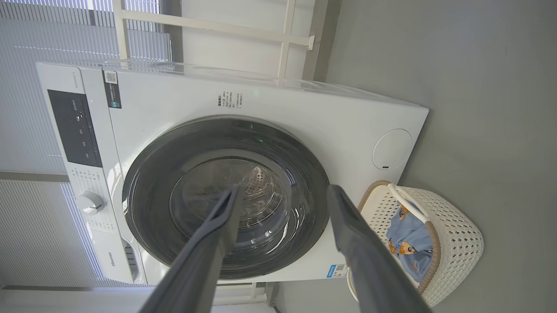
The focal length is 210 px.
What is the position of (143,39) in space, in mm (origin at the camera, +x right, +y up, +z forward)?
(-652, 571, 1040)

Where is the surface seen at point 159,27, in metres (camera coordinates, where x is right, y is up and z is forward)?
(-0.570, 0.629, 1.035)

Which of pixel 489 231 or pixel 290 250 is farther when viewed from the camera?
pixel 290 250

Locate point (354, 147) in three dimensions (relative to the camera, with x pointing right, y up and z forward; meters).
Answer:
(0.178, 0.021, 0.498)

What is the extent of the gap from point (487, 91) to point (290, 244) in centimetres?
52.7

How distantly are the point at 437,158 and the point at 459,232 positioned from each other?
0.184 m

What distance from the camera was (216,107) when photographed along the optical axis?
41.3 cm

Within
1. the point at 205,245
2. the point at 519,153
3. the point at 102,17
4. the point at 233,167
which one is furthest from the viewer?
the point at 102,17

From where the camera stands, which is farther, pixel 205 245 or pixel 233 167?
pixel 233 167

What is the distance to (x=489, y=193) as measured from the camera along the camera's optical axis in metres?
0.367

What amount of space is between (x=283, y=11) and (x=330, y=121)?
93.2 cm

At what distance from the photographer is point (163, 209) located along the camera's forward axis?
481 millimetres

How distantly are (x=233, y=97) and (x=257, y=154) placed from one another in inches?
4.76

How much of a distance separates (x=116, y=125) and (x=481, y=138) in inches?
26.73

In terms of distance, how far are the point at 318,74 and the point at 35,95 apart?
1531mm

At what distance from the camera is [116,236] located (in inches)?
20.29

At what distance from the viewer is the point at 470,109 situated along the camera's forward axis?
409mm

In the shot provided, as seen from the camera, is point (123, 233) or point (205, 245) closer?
point (205, 245)

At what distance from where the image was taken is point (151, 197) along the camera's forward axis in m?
0.448

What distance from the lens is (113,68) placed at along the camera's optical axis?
361mm

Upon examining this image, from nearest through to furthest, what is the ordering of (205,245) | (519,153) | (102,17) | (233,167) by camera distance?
(205,245)
(519,153)
(233,167)
(102,17)

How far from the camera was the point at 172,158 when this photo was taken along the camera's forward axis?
40.8 centimetres

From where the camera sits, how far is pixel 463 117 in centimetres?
42.3
